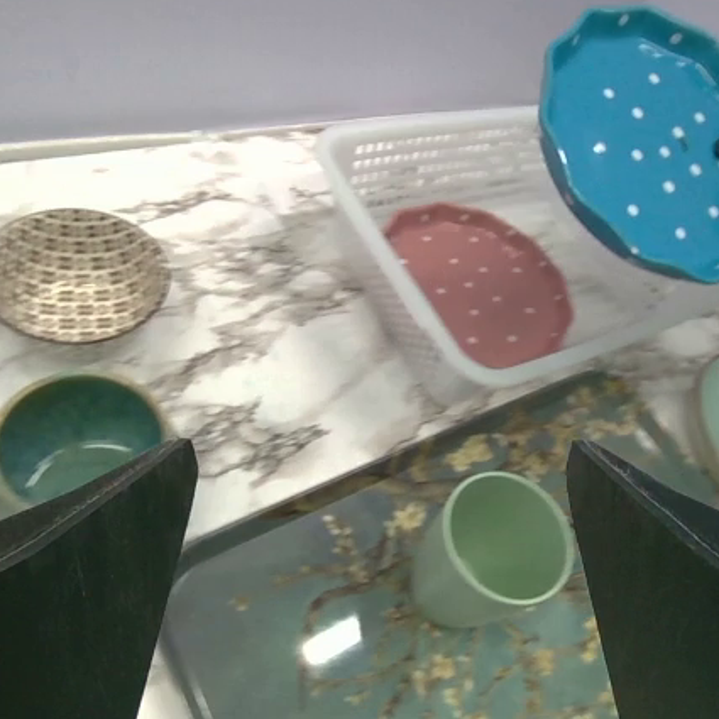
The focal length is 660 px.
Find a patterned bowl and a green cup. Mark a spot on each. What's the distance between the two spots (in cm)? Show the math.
Patterned bowl: at (68, 274), depth ≈ 48.1 cm
Green cup: at (496, 552), depth ≈ 43.2 cm
Gap in the image plane ≈ 35.9 cm
Depth gap = 48.1 − 43.2 = 4.9 cm
Total distance = √(gap in the image plane² + depth gap²) = √(35.9² + 4.9²) = 36.2 cm
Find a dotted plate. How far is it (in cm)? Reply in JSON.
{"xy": [643, 92], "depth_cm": 44.7}
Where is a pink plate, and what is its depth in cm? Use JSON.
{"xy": [489, 281], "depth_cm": 62.6}
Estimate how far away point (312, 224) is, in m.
0.618
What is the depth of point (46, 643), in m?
0.090
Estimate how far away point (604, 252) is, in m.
0.723
